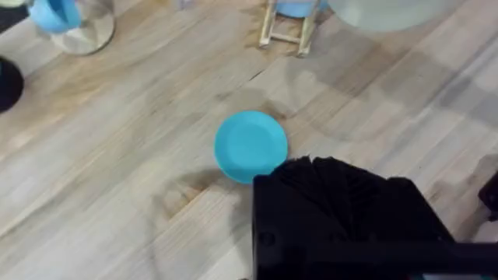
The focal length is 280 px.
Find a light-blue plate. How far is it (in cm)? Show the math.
Location: (251, 139)
Endpoints: (217, 162), (282, 128)
Size in pixels = √((282 - 217)² + (162 - 128)²) = 73 px
Physical size ≈ 11.5 cm
Depth = focal length × physical size / size in pixels = 280 × 11.5 / 73 = 44.1 cm
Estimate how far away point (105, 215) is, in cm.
41.5
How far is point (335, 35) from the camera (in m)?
0.496
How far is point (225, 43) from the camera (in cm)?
48.0
